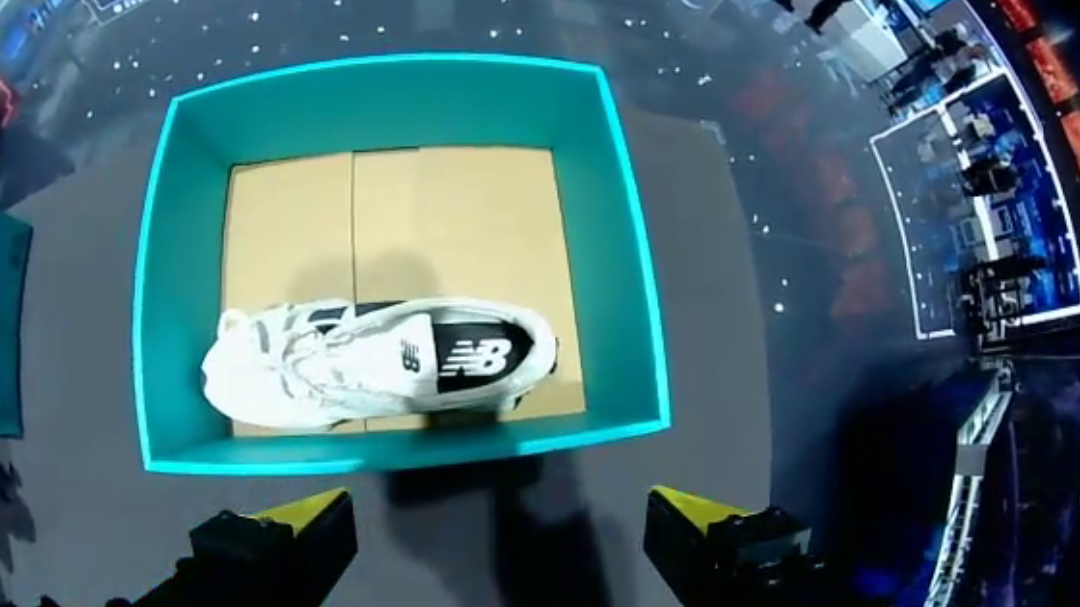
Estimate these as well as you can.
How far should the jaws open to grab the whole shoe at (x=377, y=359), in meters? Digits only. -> 0.079
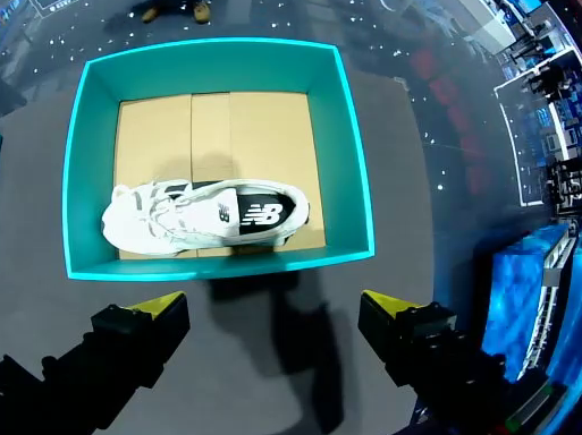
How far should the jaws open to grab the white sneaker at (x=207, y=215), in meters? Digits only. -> 0.079
